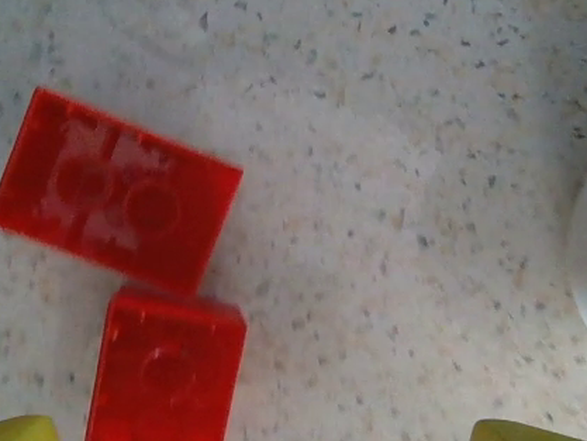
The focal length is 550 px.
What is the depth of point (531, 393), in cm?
16.2
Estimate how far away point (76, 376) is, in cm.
14.5
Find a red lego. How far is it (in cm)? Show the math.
Pixel: (172, 352)
Edge pixels: (95, 389), (228, 413)
Apparent size = √((228 − 95)² + (413 − 389)²) = 135 px
Actual size ≈ 3.1 cm
Distance from the camera = focal length × actual size ÷ apparent size = 550 × 3.1 ÷ 135 = 12.6 cm
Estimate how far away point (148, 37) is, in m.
0.14
